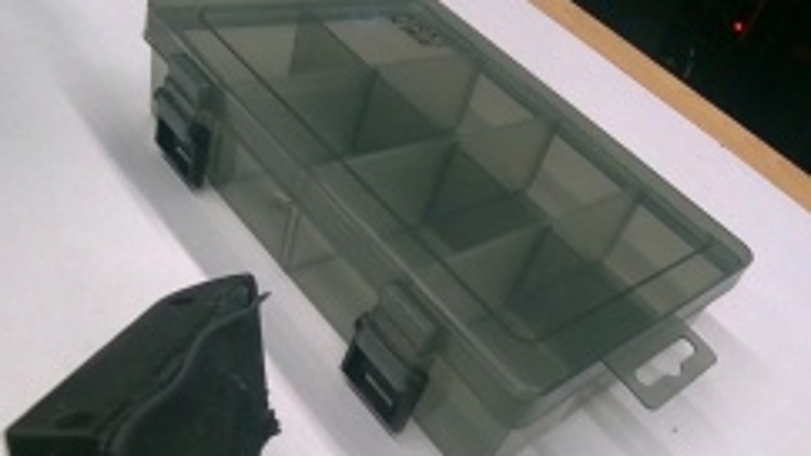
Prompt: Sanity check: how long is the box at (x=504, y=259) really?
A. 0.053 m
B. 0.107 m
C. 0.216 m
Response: C.

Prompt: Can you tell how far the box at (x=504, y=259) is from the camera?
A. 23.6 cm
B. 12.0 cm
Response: A.

